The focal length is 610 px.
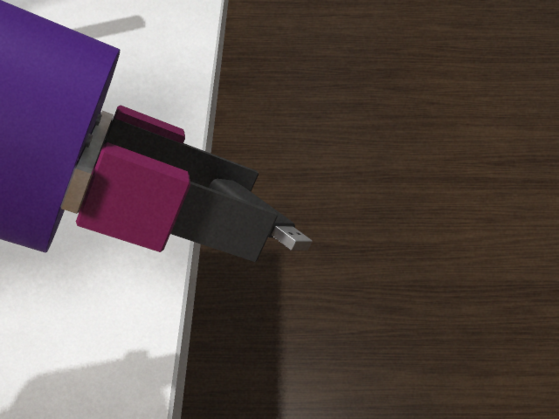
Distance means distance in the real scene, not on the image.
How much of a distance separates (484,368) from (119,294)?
1.026m

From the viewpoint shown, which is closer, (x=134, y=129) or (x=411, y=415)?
(x=134, y=129)

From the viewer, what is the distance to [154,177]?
207 mm

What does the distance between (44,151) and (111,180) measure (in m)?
0.023

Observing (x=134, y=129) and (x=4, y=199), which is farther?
(x=134, y=129)

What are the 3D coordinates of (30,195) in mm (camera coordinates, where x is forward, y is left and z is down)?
(200, 82, -4)

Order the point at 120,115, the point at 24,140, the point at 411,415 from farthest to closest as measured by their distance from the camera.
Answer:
the point at 411,415 > the point at 120,115 > the point at 24,140

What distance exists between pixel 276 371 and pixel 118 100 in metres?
0.840

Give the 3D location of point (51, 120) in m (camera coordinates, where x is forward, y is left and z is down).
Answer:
(0.196, 0.073, -0.029)

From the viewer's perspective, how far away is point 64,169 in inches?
7.81

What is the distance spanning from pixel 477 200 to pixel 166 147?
1365mm

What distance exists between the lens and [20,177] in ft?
0.646

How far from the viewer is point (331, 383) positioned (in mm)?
1178

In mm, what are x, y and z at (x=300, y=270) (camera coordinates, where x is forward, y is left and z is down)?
(1368, -48, 136)

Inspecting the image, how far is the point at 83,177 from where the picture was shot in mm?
197

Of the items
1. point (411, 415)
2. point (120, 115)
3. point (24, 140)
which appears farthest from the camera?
point (411, 415)

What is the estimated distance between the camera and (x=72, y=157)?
19.8cm

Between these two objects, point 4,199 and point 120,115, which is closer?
point 4,199

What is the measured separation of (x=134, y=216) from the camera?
0.211 meters

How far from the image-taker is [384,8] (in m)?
2.179

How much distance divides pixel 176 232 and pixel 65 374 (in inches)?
5.16

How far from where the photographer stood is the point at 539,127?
1722mm
